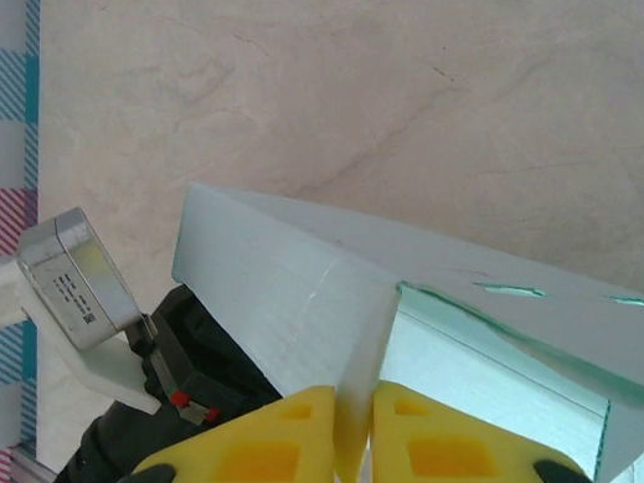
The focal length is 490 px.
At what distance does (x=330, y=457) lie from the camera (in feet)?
0.22

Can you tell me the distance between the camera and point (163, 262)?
484mm

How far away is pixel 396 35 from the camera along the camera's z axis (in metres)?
0.33

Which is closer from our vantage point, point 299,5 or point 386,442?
point 386,442

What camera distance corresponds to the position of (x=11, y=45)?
629mm

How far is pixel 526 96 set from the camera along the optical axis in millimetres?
286

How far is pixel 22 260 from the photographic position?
163 mm

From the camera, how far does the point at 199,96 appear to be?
1.460 ft

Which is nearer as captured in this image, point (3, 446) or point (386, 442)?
point (386, 442)

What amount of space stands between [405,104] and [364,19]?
73mm

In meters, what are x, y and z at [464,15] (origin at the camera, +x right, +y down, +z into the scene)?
(0.092, -0.145, 0.304)

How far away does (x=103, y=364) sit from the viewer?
0.608 ft

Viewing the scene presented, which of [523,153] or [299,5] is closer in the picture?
[523,153]

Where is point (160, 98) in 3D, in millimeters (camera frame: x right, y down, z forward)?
(-156, -139, 474)

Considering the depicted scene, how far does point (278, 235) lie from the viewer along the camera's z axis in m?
0.13

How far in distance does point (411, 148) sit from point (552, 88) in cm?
9.5

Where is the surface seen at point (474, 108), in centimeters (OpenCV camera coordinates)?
(9.7, -8.5, 30.4)

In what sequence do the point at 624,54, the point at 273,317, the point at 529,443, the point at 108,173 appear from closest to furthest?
1. the point at 529,443
2. the point at 273,317
3. the point at 624,54
4. the point at 108,173

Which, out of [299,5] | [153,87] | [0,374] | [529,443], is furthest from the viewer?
[0,374]

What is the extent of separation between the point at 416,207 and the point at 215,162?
197mm

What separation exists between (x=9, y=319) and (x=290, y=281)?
0.415 ft

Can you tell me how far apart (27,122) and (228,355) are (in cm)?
61.0

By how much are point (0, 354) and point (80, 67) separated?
39.0 centimetres
